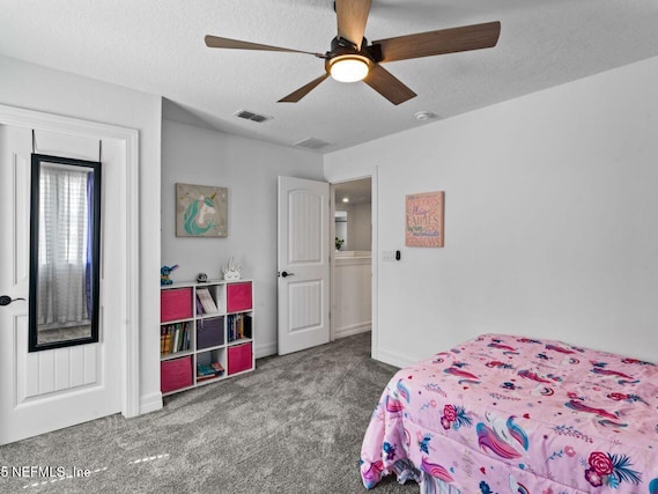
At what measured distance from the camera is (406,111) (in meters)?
2.96

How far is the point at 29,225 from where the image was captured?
227 centimetres

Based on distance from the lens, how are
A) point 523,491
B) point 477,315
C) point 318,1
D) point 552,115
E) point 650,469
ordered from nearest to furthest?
point 650,469, point 523,491, point 318,1, point 552,115, point 477,315

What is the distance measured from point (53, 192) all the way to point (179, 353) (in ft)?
5.23

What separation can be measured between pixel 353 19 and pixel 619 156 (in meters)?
2.01

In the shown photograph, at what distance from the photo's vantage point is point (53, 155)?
2.34m

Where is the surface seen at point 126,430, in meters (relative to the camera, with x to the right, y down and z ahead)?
(-1.41, 1.28, 2.38)

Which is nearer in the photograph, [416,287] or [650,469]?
[650,469]

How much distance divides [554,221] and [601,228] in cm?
29

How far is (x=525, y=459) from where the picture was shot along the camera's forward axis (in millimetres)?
1360

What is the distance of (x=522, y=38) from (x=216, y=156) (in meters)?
2.85

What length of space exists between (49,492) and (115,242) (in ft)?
5.07

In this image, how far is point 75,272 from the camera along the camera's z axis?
244cm

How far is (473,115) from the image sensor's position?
293 centimetres

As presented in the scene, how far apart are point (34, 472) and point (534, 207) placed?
3.69 meters

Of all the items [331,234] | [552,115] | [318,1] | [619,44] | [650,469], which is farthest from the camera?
[331,234]

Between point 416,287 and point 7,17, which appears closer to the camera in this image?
point 7,17

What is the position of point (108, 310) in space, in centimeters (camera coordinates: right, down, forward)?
(-166, 48, 257)

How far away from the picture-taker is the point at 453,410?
1585mm

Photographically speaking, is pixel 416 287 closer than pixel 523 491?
No

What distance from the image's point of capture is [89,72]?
7.73 feet

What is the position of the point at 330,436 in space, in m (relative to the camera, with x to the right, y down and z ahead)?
(0.01, 1.28, 2.28)

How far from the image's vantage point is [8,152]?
221 cm
